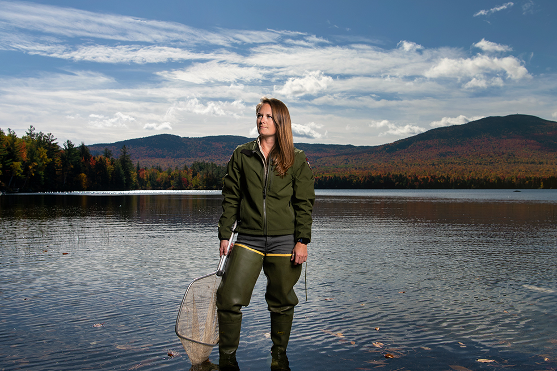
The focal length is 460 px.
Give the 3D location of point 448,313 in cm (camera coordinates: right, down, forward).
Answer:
(279, 211, 746)

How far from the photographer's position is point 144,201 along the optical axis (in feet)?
216

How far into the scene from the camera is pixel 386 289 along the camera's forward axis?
30.8 feet

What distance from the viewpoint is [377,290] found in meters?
9.31

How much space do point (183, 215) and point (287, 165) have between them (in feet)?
104

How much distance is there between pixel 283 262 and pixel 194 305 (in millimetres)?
1143

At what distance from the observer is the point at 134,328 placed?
21.2 feet

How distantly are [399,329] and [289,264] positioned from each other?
8.93 feet

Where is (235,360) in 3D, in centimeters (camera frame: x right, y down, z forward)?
(-48, 197, 513)

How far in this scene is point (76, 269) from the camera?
37.9 ft

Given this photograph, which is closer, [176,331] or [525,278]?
[176,331]

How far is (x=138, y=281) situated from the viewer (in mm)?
9999

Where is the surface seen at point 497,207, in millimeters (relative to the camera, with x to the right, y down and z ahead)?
(24347, 2407, 50604)

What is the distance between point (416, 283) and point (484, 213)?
32.2 metres

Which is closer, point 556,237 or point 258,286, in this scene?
point 258,286

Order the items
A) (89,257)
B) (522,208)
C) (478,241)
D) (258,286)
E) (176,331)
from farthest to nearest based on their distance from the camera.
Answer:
(522,208)
(478,241)
(89,257)
(258,286)
(176,331)

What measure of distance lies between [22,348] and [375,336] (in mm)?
4491

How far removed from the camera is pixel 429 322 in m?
6.94

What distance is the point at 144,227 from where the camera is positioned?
24.2 m

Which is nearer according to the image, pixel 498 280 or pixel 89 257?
pixel 498 280

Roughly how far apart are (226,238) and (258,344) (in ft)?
5.92

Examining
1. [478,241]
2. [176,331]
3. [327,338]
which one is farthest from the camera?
[478,241]

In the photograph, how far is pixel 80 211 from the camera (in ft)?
126
